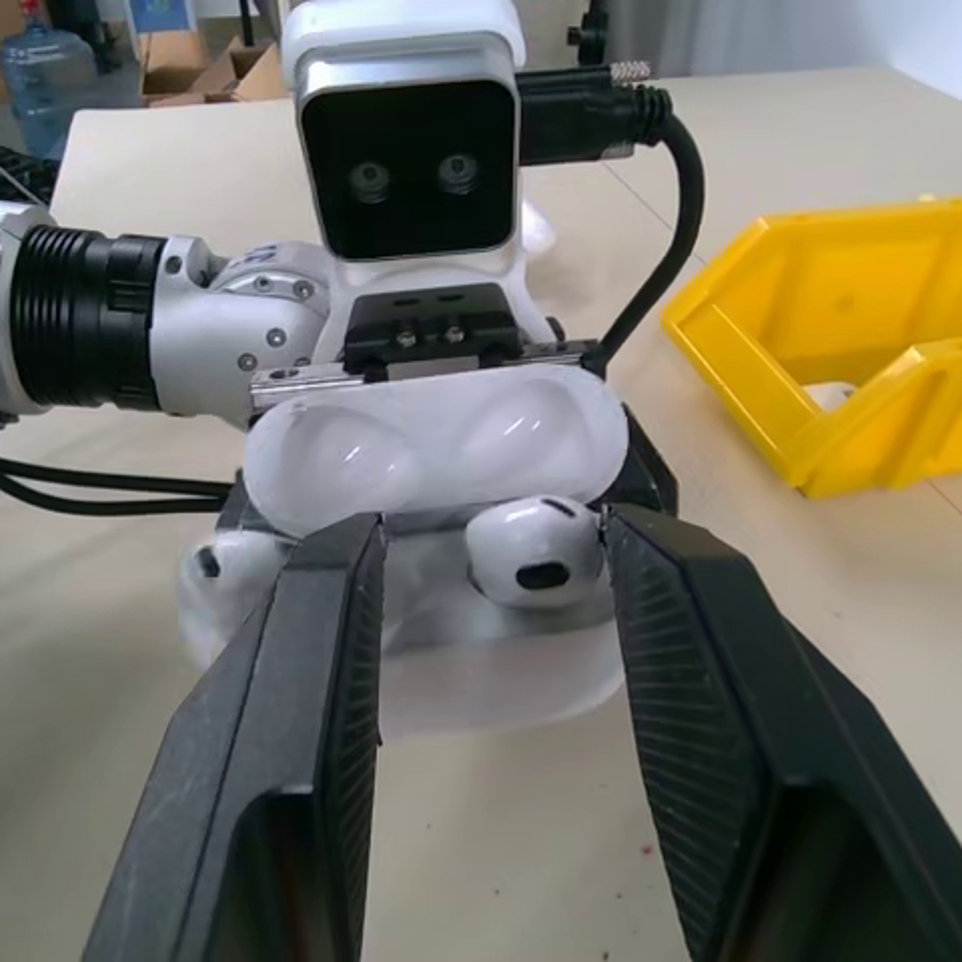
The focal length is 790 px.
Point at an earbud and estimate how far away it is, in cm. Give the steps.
Position in the image: (532, 548)
Opposite edges: (527, 497), (540, 609)
Size in the image = √((540 − 527)² + (609 − 497)²) = 113 px
True size ≈ 1.7 cm
Depth = focal length × true size / size in the image = 790 × 1.7 / 113 = 11.9 cm
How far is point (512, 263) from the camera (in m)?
0.18
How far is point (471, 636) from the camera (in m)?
0.12
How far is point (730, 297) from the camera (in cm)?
38.7
